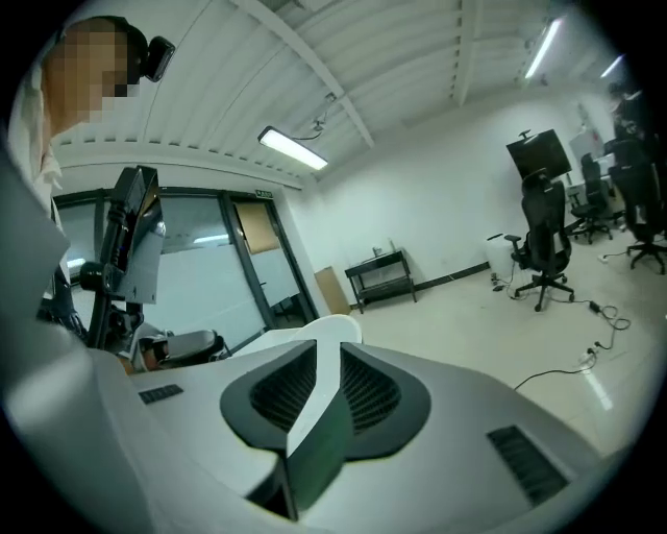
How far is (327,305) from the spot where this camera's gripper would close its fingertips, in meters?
2.524

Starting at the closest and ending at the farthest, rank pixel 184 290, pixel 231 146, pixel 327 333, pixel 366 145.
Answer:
pixel 327 333, pixel 184 290, pixel 231 146, pixel 366 145

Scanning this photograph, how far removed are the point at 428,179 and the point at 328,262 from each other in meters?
2.257

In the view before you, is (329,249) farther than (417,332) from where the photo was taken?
Yes

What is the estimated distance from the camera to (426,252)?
237.5cm

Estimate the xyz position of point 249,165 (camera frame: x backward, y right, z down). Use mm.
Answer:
(-1961, -1194, -1474)

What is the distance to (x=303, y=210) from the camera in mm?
2894

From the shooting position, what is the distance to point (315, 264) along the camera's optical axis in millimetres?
2653

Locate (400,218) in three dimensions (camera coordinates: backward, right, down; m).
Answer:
(-2.464, 1.185, -0.777)

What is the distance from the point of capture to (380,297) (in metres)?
2.892

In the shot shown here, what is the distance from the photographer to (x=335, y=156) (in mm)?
2631

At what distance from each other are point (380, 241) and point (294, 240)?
1.513 m

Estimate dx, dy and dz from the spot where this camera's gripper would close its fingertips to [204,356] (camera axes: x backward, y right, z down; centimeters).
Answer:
(-8.9, -19.8, 9.6)

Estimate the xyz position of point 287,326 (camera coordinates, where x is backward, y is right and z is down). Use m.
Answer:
(-2.203, -0.638, 0.923)

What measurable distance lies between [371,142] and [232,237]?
8.701ft

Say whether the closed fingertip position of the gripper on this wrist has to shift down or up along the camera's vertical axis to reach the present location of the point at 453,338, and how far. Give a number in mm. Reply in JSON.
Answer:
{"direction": "down", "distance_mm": 626}

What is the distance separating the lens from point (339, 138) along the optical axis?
2146mm

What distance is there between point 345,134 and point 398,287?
2565 millimetres

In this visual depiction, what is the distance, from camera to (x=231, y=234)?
1931 millimetres

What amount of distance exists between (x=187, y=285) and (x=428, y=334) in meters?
2.621

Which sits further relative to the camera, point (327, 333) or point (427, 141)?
point (427, 141)

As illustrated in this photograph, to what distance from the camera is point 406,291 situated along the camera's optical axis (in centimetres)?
264.4

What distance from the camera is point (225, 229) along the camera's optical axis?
1.931 metres

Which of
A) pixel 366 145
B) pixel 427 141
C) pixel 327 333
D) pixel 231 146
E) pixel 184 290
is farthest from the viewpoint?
pixel 366 145

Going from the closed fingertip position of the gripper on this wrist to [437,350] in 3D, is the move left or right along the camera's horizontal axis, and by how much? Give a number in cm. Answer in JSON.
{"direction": "right", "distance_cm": 94.7}

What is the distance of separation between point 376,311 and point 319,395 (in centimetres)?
197.7

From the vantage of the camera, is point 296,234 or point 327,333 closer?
point 327,333
